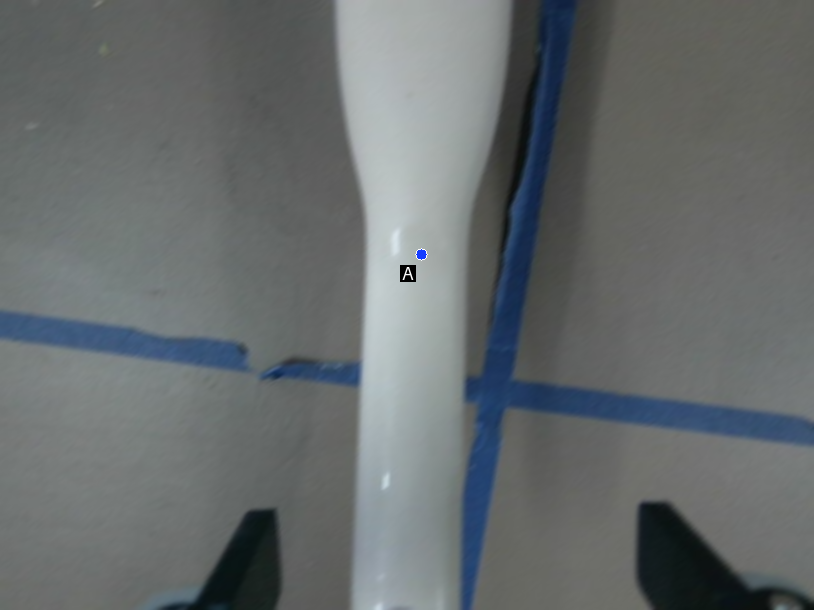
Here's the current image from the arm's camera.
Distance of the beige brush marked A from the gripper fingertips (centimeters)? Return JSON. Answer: {"answer_cm": 7.9}
